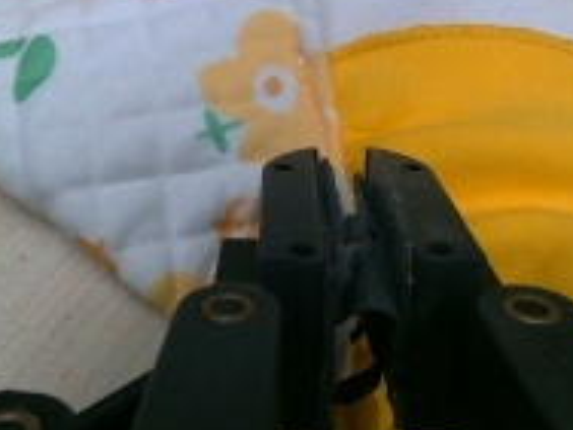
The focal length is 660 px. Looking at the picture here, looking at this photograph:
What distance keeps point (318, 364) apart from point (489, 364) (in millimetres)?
20

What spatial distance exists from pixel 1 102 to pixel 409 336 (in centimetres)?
6.8

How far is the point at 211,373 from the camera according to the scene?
6.1cm

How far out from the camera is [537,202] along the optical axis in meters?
0.101

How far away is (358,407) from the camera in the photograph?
3.41 inches

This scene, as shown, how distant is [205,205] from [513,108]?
5.1cm

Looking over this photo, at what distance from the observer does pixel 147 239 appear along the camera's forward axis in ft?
0.310

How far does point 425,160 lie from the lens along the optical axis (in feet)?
0.334

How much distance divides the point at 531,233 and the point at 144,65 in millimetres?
63

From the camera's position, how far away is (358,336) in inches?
3.32

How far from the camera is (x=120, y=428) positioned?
0.217ft

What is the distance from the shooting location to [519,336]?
2.56 inches

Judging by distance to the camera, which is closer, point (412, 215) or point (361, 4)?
point (412, 215)

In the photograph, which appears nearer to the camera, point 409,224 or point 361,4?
point 409,224

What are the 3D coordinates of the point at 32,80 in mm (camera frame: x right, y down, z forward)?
(-39, -21, 100)

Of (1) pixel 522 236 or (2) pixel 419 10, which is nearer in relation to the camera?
(1) pixel 522 236

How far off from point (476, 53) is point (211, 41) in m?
0.045

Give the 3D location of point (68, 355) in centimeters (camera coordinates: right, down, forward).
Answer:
(-3.5, 2.2, 10.8)

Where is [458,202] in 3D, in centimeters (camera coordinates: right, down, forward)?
(2.6, -0.2, 10.2)

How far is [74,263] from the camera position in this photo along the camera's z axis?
0.319ft

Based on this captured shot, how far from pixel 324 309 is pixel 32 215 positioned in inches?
1.95
